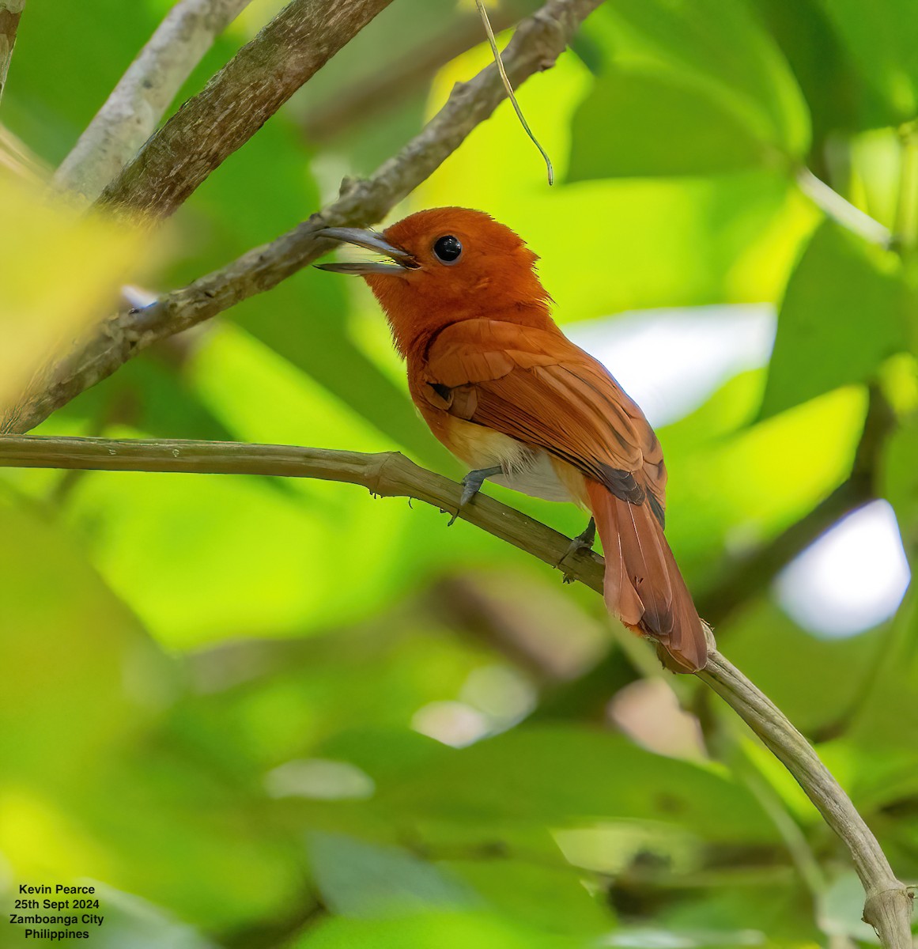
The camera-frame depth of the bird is 40.8 centimeters.
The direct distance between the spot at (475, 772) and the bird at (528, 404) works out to 10.6 centimeters.
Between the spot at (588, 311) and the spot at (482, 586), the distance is 9.3 centimeters.
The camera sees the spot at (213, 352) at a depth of 47.5 centimeters.
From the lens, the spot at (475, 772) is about 43.7 centimeters away.
